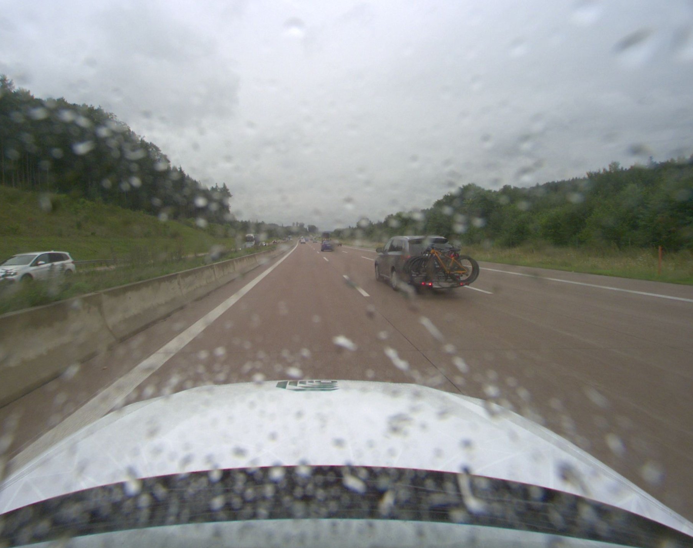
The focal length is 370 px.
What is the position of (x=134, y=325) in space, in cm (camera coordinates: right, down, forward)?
(-364, 86, 605)

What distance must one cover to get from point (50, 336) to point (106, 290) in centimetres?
148

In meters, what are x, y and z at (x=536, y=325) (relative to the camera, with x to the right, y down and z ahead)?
(3.22, 0.83, 7.05)

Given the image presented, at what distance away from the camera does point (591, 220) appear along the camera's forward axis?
3521 cm

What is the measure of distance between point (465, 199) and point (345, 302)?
72.2 m

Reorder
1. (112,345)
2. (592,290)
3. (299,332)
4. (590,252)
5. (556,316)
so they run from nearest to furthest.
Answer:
1. (112,345)
2. (299,332)
3. (556,316)
4. (592,290)
5. (590,252)

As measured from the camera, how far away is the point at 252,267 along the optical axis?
19.6 metres

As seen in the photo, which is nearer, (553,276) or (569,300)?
(569,300)

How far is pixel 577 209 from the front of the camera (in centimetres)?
4002

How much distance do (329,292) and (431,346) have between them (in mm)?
5683

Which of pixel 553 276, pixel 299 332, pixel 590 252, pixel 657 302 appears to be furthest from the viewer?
pixel 590 252

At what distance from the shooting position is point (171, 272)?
8692 millimetres

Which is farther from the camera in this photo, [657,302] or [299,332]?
[657,302]

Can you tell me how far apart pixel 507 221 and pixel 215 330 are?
53916mm

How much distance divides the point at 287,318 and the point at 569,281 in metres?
10.8

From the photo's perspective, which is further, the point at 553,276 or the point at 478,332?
the point at 553,276

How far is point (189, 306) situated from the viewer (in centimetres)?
857

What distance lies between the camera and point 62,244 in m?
41.9

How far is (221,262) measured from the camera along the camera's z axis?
13.5 meters

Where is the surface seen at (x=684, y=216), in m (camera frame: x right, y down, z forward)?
(23.13, -4.13, 28.79)

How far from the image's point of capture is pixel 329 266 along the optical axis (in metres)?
21.6

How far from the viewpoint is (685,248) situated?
84.5 ft

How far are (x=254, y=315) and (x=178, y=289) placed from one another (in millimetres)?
2400
